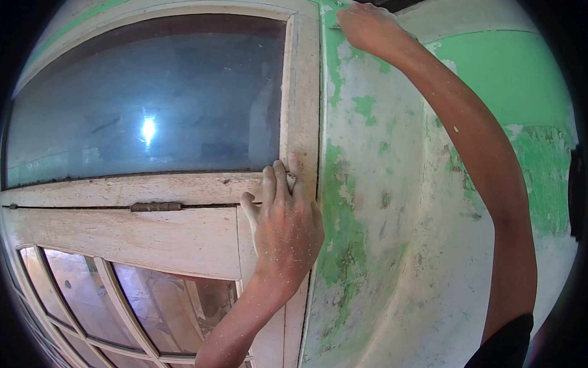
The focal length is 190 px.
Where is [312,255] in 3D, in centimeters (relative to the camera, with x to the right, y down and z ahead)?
(2.2, 8.4, 21.6)

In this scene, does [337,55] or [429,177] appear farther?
[429,177]

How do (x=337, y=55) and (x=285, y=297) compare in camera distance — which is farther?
(x=337, y=55)

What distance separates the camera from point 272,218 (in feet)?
0.720

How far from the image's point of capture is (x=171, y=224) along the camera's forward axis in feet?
0.755

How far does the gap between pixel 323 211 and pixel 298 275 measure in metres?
0.147

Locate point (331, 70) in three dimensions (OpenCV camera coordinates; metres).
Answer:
(0.066, -0.199, 0.289)

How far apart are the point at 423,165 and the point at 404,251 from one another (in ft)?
0.789

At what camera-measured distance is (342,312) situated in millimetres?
398

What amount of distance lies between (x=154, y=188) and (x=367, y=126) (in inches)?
14.65

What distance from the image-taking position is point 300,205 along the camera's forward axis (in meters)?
0.225

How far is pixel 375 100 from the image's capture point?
332 mm

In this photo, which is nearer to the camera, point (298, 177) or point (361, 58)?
point (298, 177)

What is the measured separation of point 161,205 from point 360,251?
0.378 meters

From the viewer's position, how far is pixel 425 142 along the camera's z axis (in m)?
0.407

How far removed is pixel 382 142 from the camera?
0.354 m

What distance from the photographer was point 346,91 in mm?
306

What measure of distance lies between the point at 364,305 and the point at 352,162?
390mm

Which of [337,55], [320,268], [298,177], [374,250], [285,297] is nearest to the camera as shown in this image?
[285,297]

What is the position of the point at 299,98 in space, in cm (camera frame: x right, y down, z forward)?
(0.9, -13.3, 27.8)

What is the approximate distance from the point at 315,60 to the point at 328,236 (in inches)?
12.31

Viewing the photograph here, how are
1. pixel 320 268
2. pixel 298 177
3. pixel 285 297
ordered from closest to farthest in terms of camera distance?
pixel 285 297 < pixel 298 177 < pixel 320 268

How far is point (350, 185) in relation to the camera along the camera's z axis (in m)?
0.335
